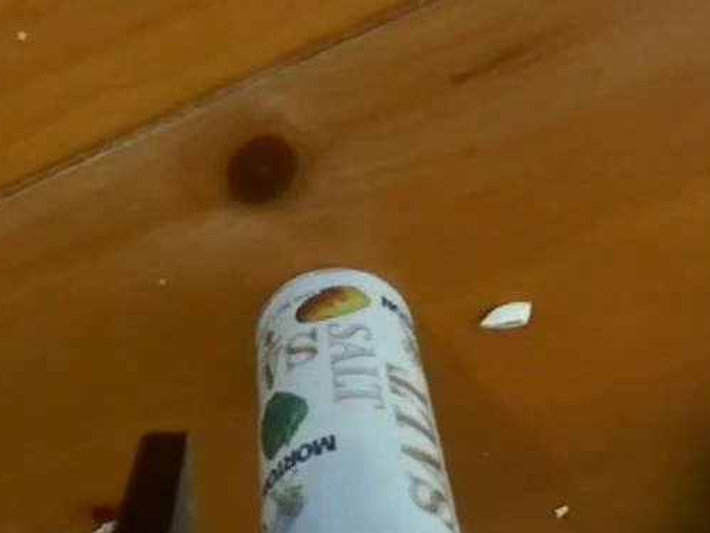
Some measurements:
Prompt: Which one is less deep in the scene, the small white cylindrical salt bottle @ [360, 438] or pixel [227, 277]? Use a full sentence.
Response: Of the small white cylindrical salt bottle @ [360, 438] and pixel [227, 277], nearest the camera position is the small white cylindrical salt bottle @ [360, 438].

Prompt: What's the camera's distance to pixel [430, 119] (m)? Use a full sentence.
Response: Pixel [430, 119] is at a depth of 0.240 metres.

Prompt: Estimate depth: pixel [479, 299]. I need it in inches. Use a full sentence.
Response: Looking through the camera, pixel [479, 299] is about 10.7 inches away.

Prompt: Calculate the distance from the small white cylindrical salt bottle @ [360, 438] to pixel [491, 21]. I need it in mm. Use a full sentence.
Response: The segment joining the small white cylindrical salt bottle @ [360, 438] and pixel [491, 21] has a length of 93 millimetres.

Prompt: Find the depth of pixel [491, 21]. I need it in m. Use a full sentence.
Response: From the lens, pixel [491, 21] is about 0.228 metres away.

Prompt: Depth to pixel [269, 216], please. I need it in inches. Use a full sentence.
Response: The depth of pixel [269, 216] is 9.8 inches.

